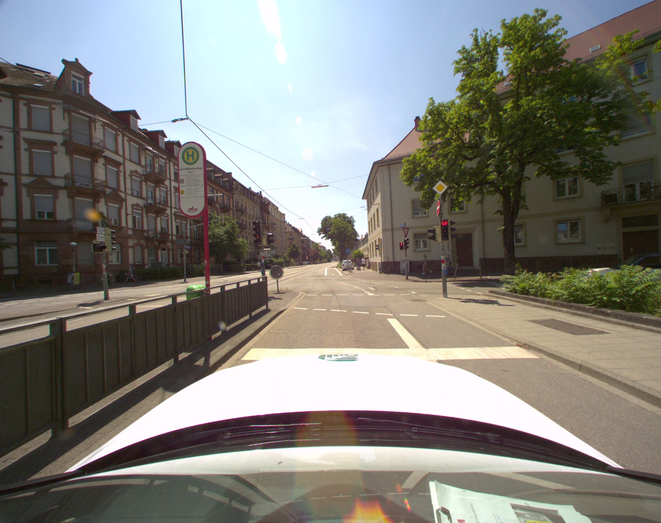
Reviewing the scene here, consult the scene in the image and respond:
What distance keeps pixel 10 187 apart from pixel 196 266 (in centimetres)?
1859

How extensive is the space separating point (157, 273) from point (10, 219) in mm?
10625

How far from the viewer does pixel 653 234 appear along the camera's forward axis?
14.5 m

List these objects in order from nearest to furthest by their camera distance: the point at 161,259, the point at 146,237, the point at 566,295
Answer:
the point at 566,295
the point at 146,237
the point at 161,259

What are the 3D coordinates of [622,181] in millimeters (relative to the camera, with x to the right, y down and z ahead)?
(17616, -4776, 15187)

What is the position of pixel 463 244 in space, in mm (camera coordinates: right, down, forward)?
(10959, -1337, 21178)

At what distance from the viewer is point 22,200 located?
19837 millimetres

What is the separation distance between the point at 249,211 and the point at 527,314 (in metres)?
61.4

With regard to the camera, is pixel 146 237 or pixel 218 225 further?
pixel 218 225

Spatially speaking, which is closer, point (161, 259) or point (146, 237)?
point (146, 237)

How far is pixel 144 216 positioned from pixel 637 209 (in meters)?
41.9

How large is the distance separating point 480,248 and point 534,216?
13.4 ft

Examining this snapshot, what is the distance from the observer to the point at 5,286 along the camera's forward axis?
1920 cm

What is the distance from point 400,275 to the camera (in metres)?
20.4

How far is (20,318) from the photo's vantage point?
779 centimetres

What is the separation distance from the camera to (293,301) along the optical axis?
30.8 ft

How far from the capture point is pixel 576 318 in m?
5.61

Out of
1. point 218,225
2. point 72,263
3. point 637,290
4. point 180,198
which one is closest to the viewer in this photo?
point 180,198

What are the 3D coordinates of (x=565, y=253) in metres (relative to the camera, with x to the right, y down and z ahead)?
(15.81, -0.41, 16.96)

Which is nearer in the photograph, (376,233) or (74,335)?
(74,335)

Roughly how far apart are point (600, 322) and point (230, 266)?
1563 inches

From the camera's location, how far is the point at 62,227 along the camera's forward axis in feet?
67.9

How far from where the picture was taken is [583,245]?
16.4 m
